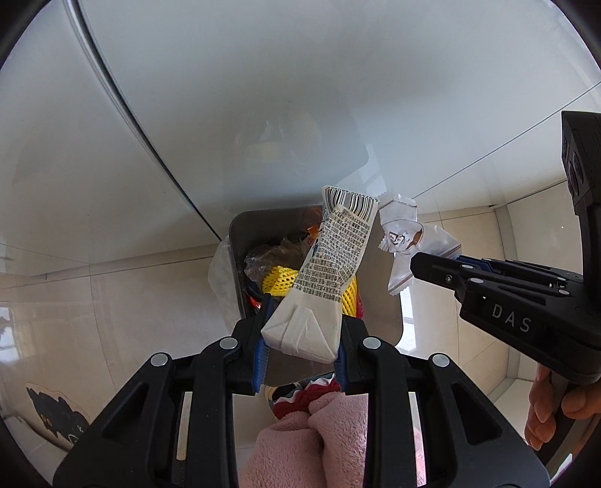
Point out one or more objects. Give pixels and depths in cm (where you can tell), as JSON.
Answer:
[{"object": "open metal trash bin", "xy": [240, 232]}, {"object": "black cat-shaped mat", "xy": [56, 417]}, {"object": "yellow foam net", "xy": [280, 280]}, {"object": "flattened white carton", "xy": [331, 262], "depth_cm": 10.0}]

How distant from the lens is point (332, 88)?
0.364 feet

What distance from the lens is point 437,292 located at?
678mm

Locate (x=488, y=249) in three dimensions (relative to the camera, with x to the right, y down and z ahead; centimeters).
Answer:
(82.7, 3.5, 77.3)

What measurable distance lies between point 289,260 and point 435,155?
0.877 ft

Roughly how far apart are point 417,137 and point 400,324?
0.226 meters

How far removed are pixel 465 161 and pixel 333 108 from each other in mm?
240

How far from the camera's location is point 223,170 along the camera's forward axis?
18.7cm

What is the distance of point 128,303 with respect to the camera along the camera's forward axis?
1.574 feet

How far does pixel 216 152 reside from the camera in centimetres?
15.6

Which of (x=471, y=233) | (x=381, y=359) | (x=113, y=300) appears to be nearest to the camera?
(x=381, y=359)

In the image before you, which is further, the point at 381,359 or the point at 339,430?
the point at 339,430

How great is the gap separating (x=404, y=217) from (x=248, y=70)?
0.404ft

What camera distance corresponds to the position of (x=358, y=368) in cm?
6.6

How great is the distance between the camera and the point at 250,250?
378 mm

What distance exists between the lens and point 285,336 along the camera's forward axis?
0.254 feet

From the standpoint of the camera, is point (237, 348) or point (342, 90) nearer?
point (237, 348)

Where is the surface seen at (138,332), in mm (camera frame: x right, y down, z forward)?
(-438, 245, 474)
